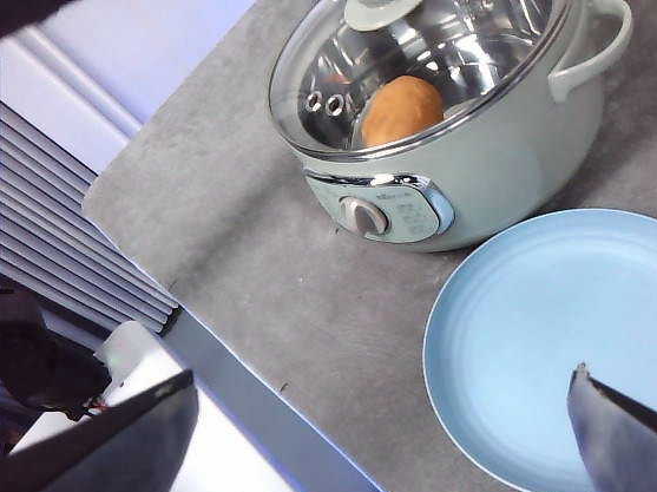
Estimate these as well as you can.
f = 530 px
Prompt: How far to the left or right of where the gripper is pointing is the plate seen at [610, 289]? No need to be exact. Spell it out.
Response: six inches to the right

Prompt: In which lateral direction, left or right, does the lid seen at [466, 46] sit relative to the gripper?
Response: right

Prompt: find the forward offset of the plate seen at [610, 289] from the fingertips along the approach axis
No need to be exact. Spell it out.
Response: nine inches

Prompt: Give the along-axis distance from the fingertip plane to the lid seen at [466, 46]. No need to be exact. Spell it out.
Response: sixteen inches

